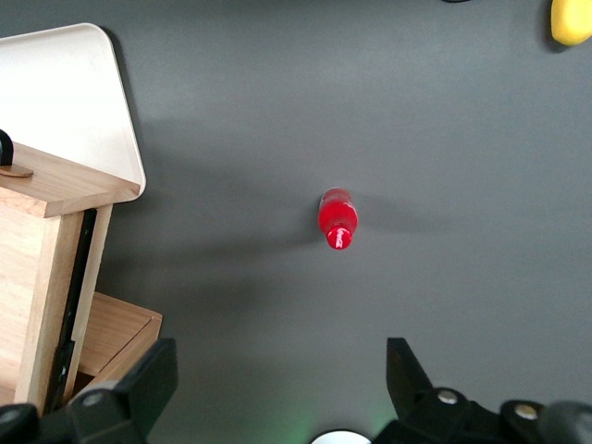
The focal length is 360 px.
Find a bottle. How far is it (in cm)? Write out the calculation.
Position in the image: (338, 216)
Edge pixels: (318, 218), (357, 218)
Span in pixels = 357 - 318 = 39 px
Actual span ≈ 4.9 cm
Depth = focal length × actual span / span in pixels = 360 × 4.9 / 39 = 45.2 cm
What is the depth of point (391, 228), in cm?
58.7
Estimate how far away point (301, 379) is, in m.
0.673
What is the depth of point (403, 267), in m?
0.603
